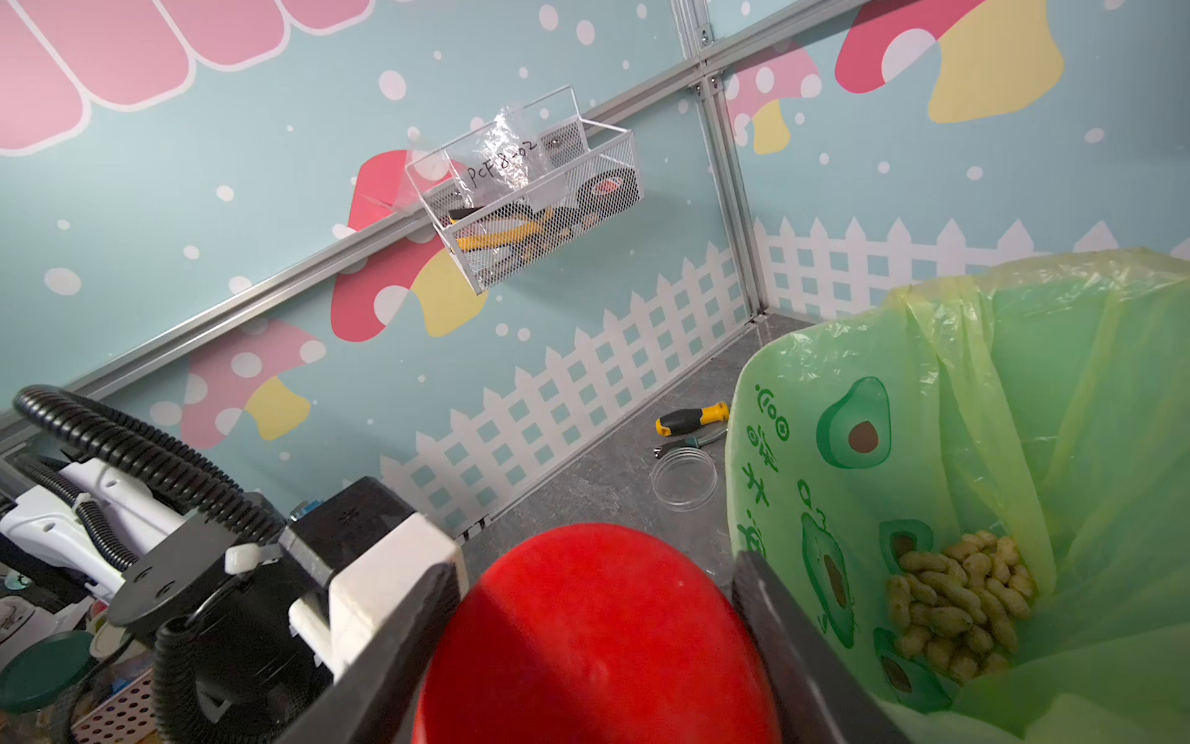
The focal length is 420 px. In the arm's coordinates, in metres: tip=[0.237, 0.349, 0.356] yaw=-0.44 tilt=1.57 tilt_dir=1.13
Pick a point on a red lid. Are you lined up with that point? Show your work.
Red lid: at (597, 644)
Going straight down, the gripper lands at: (588, 597)
Gap right in the picture ≈ 0.005 m
Gap up in the picture ≈ -0.016 m
Picture right, in the arm's axes = (cos(yaw), sin(yaw)) = (cos(-0.44), sin(-0.44)) = (0.905, -0.426)
Picture up, in the arm's axes = (-sin(yaw), cos(yaw)) = (0.426, 0.905)
Move = gap right · picture right + gap up · picture up = 0.005 · (0.905, -0.426) + (-0.016) · (0.426, 0.905) = (-0.002, -0.017) m
New position = tip + move = (0.237, 0.349) + (-0.002, -0.017) = (0.235, 0.332) m
Distance to move = √((-0.002)² + (-0.017)²) = 0.017 m
Lined up (within 0.02 m)? 0.017 < 0.02, so yes
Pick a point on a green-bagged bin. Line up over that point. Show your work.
Green-bagged bin: at (989, 404)
Going straight down, the gripper lands at: (588, 597)
Gap right in the picture ≈ 0.203 m
Gap up in the picture ≈ 0.148 m
Picture right, in the arm's axes = (cos(yaw), sin(yaw)) = (cos(-0.44), sin(-0.44)) = (0.905, -0.426)
Picture up, in the arm's axes = (-sin(yaw), cos(yaw)) = (0.426, 0.905)
Move = gap right · picture right + gap up · picture up = 0.203 · (0.905, -0.426) + 0.148 · (0.426, 0.905) = (0.247, 0.047) m
New position = tip + move = (0.237, 0.349) + (0.247, 0.047) = (0.484, 0.396) m
Distance to move = √(0.247² + 0.047²) = 0.251 m
Lined up before the move (within 0.02 m)? 0.251 ≥ 0.02, so no
